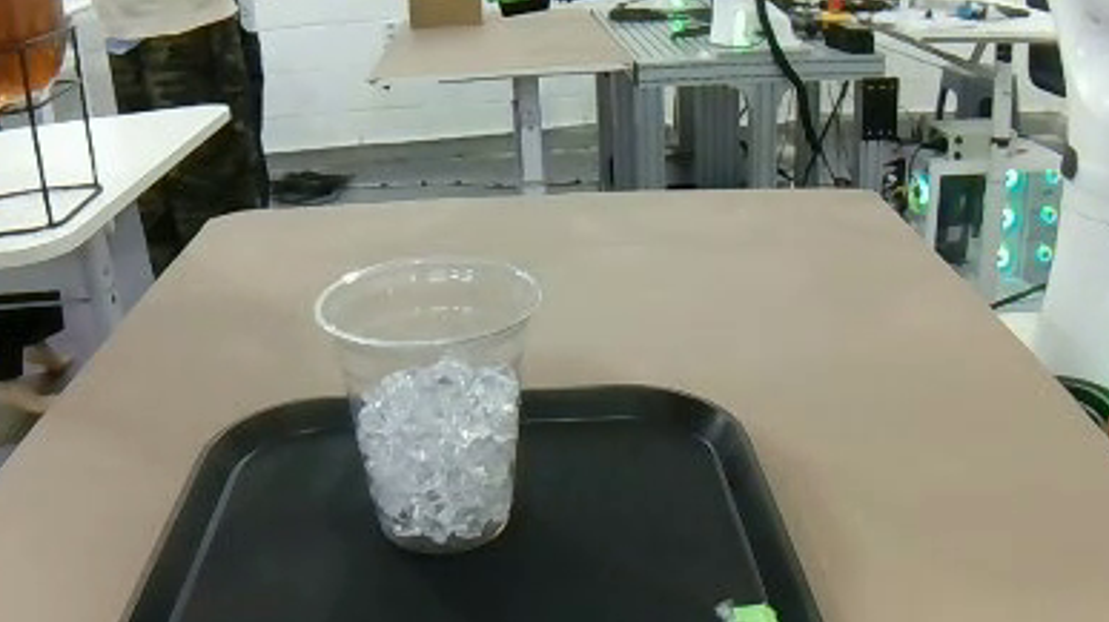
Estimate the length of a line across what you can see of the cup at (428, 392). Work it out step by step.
Real span ≈ 12.7 cm
Edge pixels: (428, 259), (428, 551)
Apparent span = 551 - 259 = 292 px
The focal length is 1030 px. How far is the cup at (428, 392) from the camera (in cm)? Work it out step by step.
Distance = focal length * real span / apparent span = 1030 * 12.7 / 292 = 44.8 cm
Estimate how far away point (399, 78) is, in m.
2.351
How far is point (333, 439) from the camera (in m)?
0.532
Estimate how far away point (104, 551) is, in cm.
45.4
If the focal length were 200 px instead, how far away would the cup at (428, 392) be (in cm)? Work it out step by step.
Distance = focal length * real span / apparent span = 200 * 12.7 / 292 = 8.7 cm
